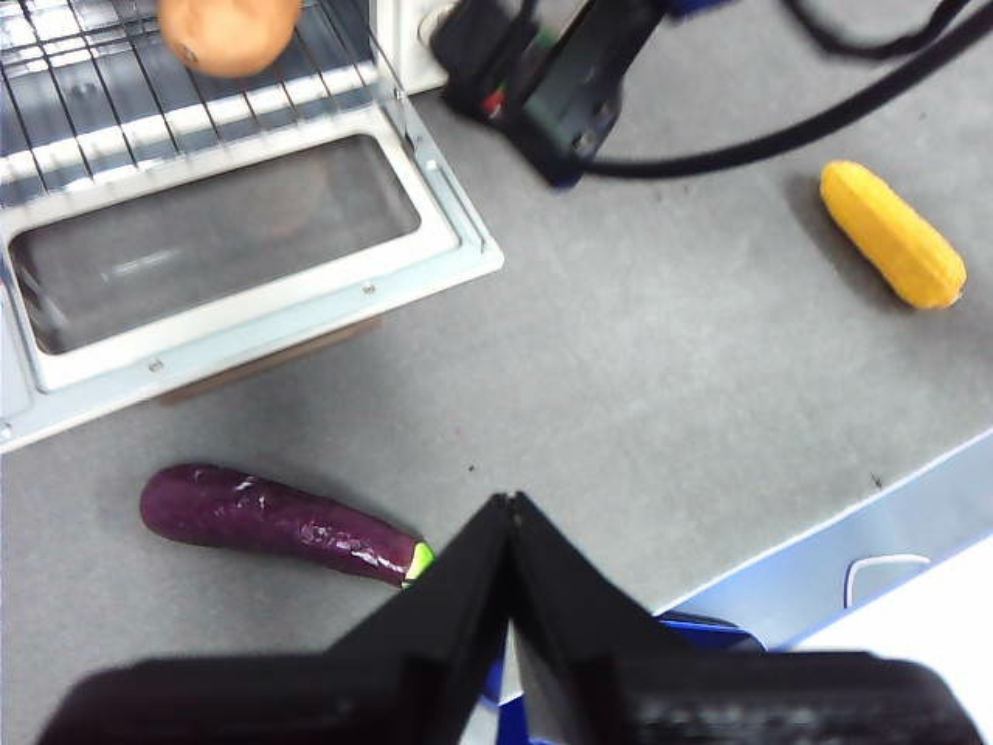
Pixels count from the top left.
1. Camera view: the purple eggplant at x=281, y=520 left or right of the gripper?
left
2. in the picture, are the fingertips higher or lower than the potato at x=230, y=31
lower
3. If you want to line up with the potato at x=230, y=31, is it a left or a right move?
left
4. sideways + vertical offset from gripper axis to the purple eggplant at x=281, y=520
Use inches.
4.8 in to the left, then 5.2 in down
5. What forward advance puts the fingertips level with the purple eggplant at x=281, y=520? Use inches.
8.6 in
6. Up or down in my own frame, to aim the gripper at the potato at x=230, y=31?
up
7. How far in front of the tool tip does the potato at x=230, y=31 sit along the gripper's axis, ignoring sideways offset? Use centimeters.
32.5 cm
